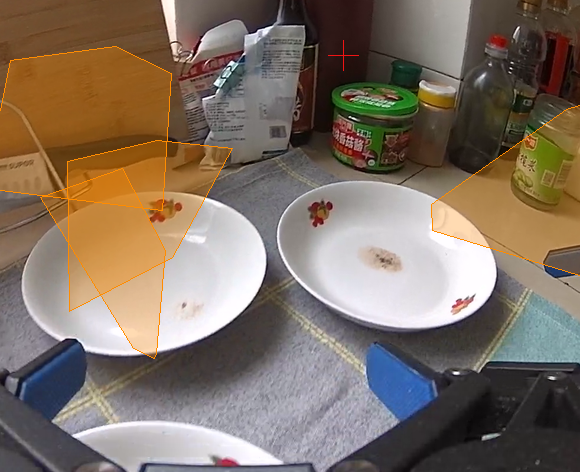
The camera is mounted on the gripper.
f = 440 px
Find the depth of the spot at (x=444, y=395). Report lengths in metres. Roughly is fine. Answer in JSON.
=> {"estimate_m": 0.09}
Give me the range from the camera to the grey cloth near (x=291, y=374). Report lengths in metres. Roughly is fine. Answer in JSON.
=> {"estimate_m": 0.28}
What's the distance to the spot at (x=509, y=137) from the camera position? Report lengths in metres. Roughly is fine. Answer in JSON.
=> {"estimate_m": 0.56}
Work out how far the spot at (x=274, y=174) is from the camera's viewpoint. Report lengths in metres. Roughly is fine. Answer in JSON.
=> {"estimate_m": 0.48}
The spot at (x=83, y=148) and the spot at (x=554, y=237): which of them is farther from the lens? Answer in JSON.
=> {"estimate": "spot at (x=554, y=237)"}
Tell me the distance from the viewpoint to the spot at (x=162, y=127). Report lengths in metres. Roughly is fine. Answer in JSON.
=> {"estimate_m": 0.41}
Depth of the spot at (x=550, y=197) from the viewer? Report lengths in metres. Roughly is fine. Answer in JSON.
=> {"estimate_m": 0.46}
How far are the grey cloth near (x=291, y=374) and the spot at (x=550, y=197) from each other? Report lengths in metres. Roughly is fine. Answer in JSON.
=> {"estimate_m": 0.39}
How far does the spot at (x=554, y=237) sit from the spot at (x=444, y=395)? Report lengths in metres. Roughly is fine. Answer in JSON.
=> {"estimate_m": 0.44}
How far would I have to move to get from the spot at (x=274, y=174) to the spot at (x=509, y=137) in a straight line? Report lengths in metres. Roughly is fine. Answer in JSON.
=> {"estimate_m": 0.34}
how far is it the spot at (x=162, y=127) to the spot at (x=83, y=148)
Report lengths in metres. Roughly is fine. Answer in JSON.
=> {"estimate_m": 0.09}
